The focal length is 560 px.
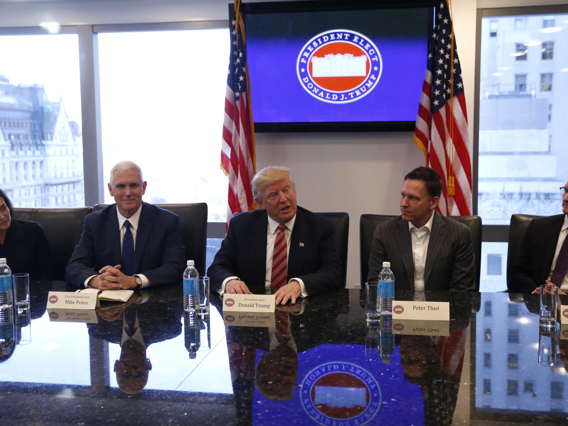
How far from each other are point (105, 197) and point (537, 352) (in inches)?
164

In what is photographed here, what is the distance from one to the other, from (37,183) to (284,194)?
3.28 m

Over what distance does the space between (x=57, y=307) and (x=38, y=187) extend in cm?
321

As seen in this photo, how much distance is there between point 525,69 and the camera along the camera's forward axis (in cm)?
431

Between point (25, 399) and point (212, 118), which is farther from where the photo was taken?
point (212, 118)

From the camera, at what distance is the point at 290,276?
2.71 m

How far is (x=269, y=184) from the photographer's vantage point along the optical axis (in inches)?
107

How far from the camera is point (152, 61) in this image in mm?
4833

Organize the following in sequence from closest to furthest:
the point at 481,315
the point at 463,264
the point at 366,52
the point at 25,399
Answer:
the point at 25,399 → the point at 481,315 → the point at 463,264 → the point at 366,52

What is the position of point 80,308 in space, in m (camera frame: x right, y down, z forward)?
(-0.81, 0.38, 2.22)

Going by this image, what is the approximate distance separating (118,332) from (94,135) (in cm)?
336

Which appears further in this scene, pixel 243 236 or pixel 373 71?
pixel 373 71

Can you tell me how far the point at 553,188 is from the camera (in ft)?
14.3

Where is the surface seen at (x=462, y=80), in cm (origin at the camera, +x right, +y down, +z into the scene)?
(130, -97, 409)

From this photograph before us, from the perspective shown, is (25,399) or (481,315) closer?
(25,399)

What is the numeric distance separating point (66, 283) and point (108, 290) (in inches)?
14.0

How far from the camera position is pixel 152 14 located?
15.2 ft

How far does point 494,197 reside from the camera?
4452 millimetres

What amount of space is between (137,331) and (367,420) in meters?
0.94

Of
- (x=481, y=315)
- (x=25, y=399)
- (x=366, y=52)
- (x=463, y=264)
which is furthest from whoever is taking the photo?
(x=366, y=52)

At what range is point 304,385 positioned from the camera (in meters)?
1.37

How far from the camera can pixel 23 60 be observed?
4998 millimetres

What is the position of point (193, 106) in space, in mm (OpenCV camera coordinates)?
(-780, -918, 4809)
